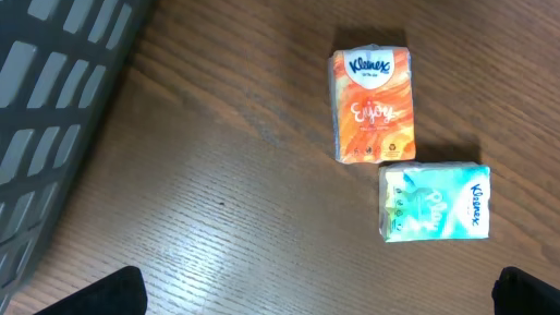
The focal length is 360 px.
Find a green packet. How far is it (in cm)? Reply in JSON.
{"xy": [434, 194], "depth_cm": 23.7}
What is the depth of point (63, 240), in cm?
25.1
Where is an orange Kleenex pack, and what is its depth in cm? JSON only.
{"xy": [368, 69], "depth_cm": 22.9}
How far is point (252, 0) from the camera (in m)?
0.246
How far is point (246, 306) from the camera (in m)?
0.267
